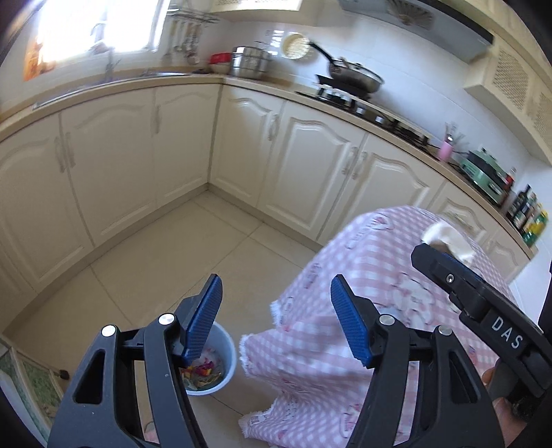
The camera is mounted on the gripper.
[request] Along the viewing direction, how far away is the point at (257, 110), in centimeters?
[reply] The depth is 96.5 cm.
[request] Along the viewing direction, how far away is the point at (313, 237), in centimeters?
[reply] 119.2 cm or so.
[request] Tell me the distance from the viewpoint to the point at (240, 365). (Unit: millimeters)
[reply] Close to 671 mm.
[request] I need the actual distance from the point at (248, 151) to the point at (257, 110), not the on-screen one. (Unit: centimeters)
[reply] Roughly 24.1 cm in a straight line.
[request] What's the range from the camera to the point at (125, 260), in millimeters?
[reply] Around 855 mm.
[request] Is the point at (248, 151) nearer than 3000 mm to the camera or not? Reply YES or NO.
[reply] YES
